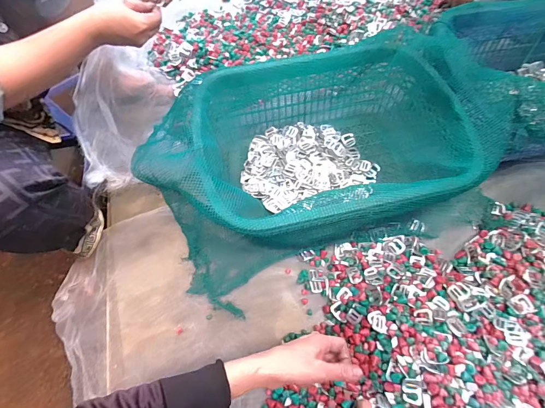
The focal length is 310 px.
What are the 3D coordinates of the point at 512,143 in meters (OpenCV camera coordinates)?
(0.391, -0.099, 0.509)

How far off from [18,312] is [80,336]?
0.273 meters

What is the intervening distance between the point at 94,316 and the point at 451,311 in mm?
605

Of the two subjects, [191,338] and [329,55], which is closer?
[191,338]

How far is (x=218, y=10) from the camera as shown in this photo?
0.997 metres

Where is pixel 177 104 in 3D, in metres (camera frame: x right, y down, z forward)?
(-0.183, -0.191, 0.599)

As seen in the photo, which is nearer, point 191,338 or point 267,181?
point 191,338

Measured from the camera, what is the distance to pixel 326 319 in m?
0.536

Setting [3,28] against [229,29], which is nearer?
[3,28]

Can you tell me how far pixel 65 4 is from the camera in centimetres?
55.1

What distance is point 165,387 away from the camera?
0.335 metres

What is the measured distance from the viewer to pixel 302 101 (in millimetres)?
678

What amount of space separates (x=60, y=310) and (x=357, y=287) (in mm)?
544

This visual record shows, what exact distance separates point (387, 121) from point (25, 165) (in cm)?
66.4

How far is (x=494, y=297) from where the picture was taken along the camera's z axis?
51.0 centimetres

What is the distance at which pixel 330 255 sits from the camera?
1.950 feet

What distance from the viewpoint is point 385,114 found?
70.6cm

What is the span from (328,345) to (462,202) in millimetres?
402

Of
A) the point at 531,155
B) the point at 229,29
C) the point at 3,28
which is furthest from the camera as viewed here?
the point at 229,29

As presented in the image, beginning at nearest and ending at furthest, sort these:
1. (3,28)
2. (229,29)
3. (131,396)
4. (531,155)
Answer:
(131,396) < (3,28) < (531,155) < (229,29)

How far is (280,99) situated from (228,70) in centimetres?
12.7

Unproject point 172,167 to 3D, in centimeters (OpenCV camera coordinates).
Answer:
(-15.9, -5.8, 49.7)

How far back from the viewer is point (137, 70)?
2.528 feet
